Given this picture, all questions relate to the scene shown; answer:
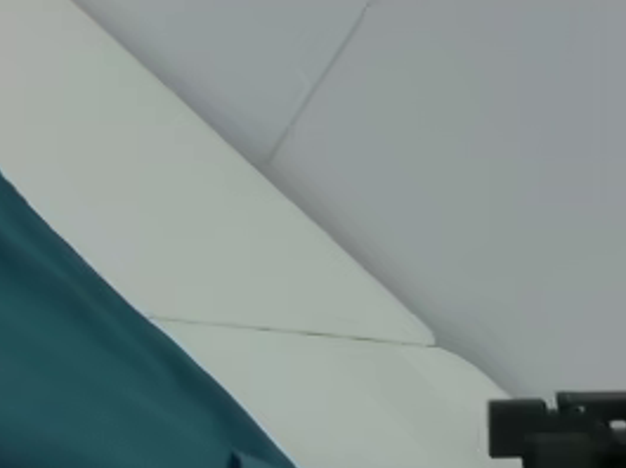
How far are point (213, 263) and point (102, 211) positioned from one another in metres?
0.071

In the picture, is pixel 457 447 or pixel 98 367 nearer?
pixel 98 367

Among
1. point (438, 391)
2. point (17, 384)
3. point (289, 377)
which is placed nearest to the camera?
point (17, 384)

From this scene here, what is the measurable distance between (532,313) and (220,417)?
369 mm

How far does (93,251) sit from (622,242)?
350 millimetres

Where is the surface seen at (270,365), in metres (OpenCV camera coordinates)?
(-0.020, 0.062, 0.675)

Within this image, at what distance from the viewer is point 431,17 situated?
0.945 meters

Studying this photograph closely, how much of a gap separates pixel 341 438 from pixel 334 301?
0.623 feet

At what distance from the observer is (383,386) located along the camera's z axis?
0.750 meters

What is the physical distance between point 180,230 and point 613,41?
29.3cm

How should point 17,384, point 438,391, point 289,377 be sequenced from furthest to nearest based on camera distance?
point 438,391 → point 289,377 → point 17,384

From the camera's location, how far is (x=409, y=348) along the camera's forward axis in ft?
2.770

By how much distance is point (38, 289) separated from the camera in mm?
571

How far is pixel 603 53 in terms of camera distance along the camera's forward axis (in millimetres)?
881

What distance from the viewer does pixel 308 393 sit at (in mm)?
671

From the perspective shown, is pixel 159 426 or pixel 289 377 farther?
pixel 289 377

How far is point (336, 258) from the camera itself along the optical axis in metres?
0.920

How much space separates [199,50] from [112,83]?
0.108m

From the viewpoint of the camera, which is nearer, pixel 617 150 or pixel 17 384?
pixel 17 384

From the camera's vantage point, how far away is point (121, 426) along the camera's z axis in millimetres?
507

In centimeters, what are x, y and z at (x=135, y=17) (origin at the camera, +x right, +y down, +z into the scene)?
(-13.2, -16.1, 107.1)

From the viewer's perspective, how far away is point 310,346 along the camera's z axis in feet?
2.411

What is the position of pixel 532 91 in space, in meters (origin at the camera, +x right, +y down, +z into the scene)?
(0.134, -0.087, 0.902)
